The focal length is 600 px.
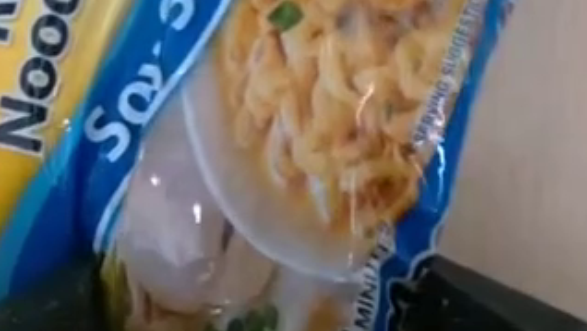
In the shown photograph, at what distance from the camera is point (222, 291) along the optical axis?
9.0 centimetres

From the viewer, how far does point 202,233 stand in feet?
0.295

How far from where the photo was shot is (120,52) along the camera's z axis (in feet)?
0.304

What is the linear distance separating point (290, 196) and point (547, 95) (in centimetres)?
5.4

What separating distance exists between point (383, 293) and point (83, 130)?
52mm

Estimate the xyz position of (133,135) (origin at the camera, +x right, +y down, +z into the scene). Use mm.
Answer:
(-25, -5, 92)

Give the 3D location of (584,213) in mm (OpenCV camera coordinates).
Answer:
(49, 8, 113)

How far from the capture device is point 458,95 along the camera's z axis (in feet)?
0.304

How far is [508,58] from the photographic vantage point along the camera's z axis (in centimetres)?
11.6

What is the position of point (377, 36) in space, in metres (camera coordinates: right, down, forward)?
(0.012, -0.019, 0.091)

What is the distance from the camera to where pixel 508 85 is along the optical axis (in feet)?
0.381

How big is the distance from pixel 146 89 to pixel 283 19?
0.077 ft

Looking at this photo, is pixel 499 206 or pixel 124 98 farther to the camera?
pixel 499 206

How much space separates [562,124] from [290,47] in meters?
0.054

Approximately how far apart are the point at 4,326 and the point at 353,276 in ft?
0.160

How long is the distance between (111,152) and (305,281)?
3.6cm

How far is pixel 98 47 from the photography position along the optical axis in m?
0.093

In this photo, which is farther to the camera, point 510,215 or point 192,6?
point 510,215

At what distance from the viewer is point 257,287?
0.090 meters

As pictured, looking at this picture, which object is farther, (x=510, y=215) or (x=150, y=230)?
(x=510, y=215)

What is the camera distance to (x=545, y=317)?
82 millimetres
